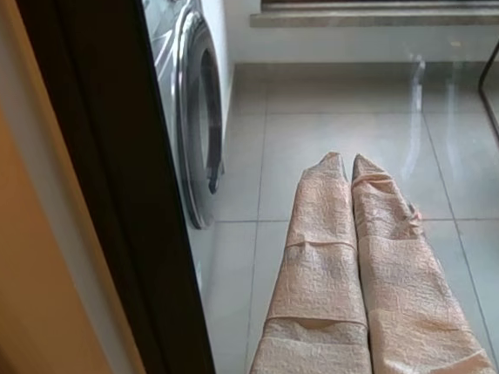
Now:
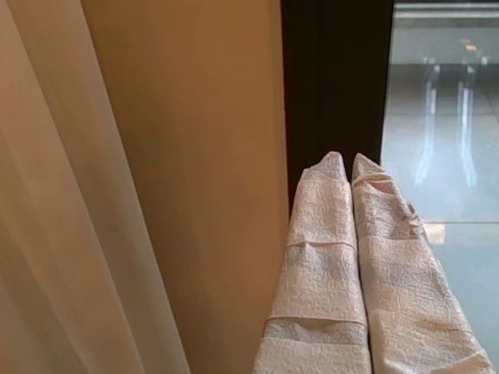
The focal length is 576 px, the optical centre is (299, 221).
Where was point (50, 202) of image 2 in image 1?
out of view
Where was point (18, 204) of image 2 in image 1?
out of view
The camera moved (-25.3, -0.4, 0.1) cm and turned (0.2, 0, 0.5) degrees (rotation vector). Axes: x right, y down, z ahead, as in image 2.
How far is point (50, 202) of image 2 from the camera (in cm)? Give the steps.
Match in image 1: out of view, so can't triangulate
Depth by eye ≈ 43.5 cm
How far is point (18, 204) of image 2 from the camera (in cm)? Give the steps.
Match in image 1: out of view, so can't triangulate
Depth by eye ≈ 42.4 cm
